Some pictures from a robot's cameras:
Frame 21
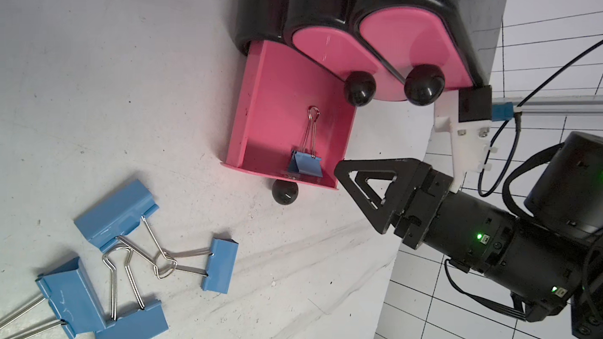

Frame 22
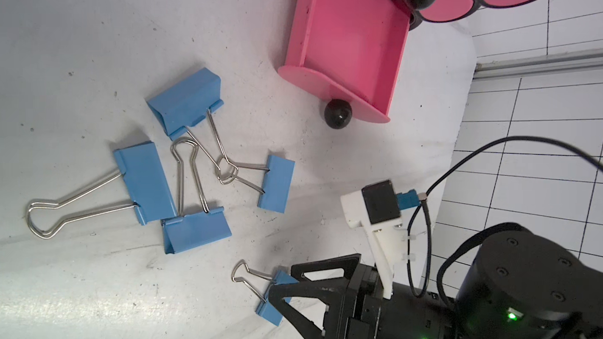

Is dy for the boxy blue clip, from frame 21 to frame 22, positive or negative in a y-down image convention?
negative
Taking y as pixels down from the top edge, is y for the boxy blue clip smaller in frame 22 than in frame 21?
yes
